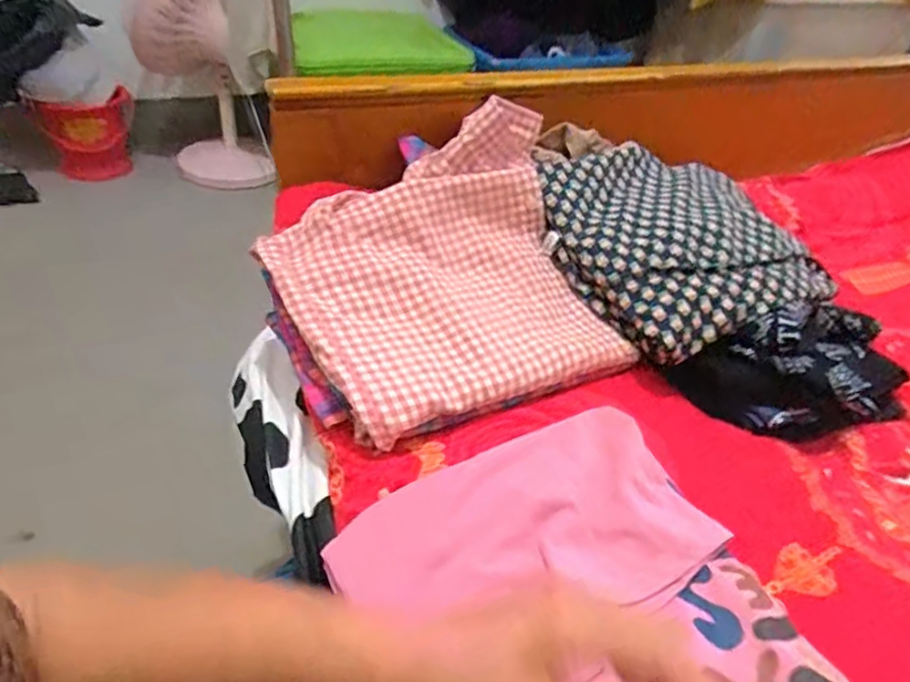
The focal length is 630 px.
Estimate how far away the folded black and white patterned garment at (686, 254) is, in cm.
66.3
